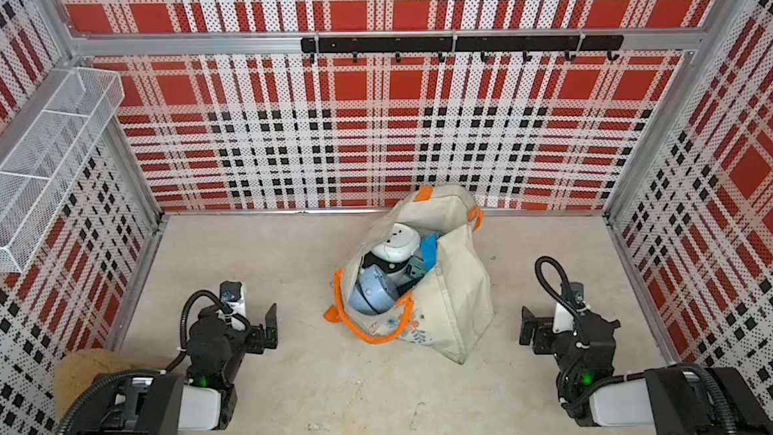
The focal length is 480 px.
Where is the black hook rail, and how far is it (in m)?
(478, 42), 0.885 m
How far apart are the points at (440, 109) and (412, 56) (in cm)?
14.5
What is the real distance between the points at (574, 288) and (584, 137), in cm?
47.5
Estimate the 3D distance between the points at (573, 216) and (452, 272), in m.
0.544
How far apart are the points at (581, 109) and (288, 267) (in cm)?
74.2
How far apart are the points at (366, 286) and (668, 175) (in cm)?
71.9
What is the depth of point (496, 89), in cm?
102.1
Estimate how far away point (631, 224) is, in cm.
120.5
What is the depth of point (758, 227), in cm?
82.0
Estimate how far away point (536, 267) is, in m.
0.753
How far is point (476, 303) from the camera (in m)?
0.970
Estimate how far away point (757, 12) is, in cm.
81.9
